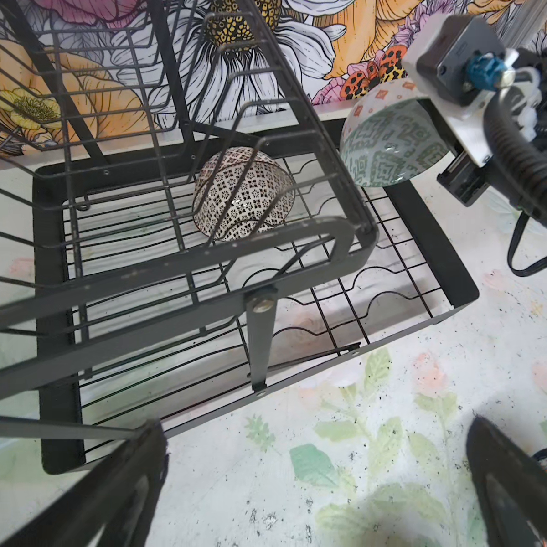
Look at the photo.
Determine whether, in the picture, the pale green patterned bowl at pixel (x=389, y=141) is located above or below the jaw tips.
Above

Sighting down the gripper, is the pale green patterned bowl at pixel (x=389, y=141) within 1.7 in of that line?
No

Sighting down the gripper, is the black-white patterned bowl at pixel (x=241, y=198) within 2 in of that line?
No

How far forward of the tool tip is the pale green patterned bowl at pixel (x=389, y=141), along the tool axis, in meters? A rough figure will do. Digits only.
0.28

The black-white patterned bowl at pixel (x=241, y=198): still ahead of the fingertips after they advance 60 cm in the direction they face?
No

